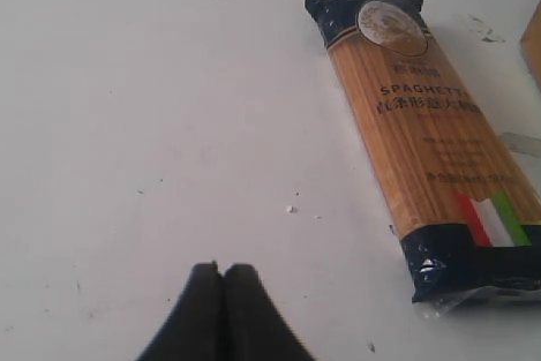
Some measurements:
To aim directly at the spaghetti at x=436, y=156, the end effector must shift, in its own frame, down.
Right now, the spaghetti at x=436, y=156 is 0.27 metres from the gripper tips.
